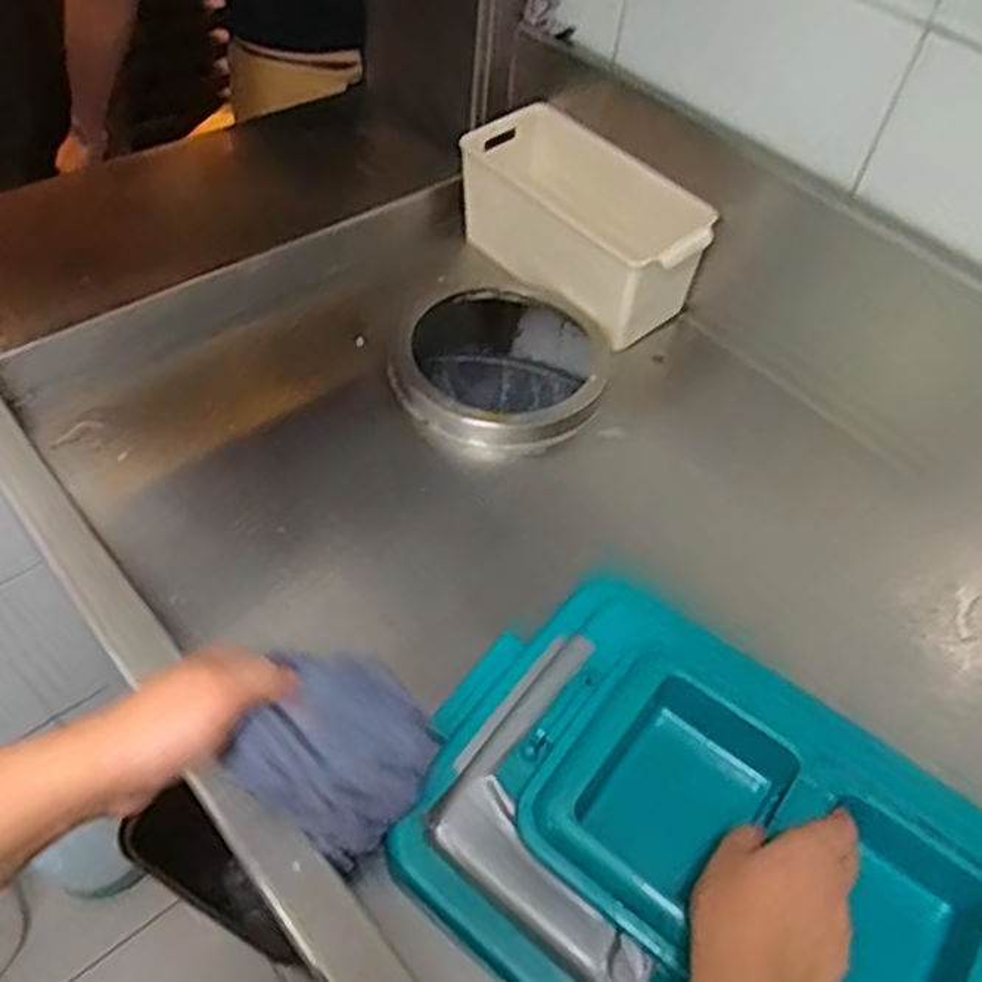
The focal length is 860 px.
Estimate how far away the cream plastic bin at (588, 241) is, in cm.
95.1
